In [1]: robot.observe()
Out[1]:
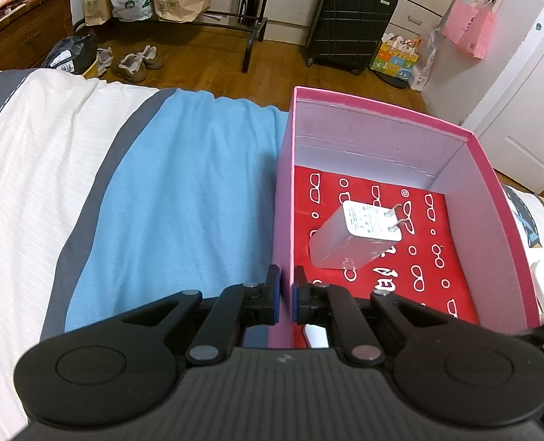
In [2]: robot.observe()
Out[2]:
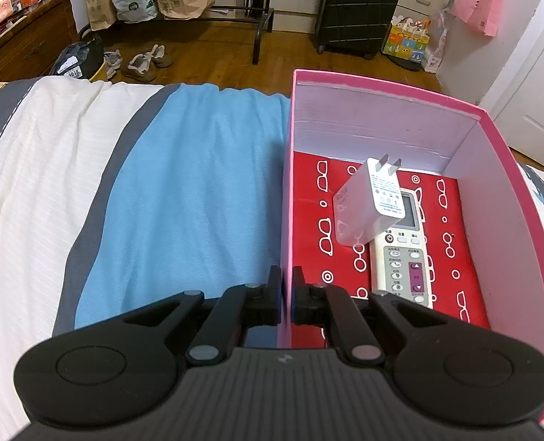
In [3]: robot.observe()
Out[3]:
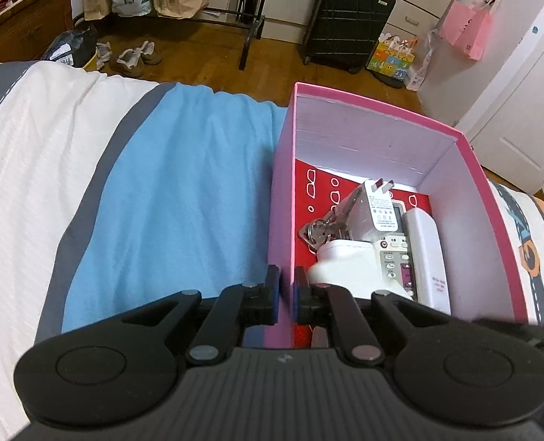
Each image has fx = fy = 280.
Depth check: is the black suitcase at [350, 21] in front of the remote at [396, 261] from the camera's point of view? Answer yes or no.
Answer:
No
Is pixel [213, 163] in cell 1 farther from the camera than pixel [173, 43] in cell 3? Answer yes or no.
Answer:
No
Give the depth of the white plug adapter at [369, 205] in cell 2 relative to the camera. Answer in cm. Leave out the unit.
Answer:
18.7
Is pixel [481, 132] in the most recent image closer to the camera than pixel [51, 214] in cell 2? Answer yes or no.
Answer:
No
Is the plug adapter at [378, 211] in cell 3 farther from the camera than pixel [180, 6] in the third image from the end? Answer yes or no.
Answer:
No
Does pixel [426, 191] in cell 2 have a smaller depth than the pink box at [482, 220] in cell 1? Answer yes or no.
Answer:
No
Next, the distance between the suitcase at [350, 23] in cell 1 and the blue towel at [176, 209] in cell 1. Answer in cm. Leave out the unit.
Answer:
127.8
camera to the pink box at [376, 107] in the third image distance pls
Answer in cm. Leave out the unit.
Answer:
23.5
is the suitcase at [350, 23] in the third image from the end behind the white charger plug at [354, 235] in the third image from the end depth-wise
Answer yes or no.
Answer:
Yes
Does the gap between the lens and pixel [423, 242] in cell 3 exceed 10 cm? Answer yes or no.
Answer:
Yes
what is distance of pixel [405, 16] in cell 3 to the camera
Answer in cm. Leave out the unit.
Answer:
111.0
